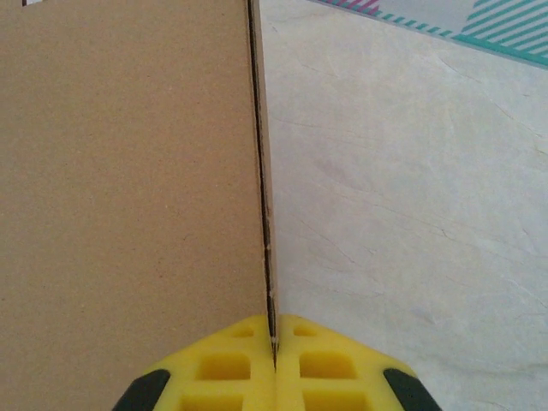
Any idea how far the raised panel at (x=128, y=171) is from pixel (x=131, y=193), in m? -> 0.008 m
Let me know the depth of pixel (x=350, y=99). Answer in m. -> 0.295 m
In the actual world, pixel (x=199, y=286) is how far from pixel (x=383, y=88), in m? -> 0.259 m
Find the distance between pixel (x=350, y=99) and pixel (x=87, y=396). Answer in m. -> 0.275 m
